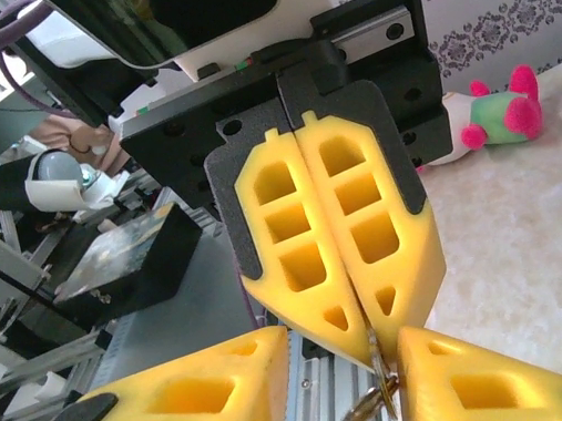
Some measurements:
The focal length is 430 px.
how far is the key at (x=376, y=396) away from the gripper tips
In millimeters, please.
12 mm.
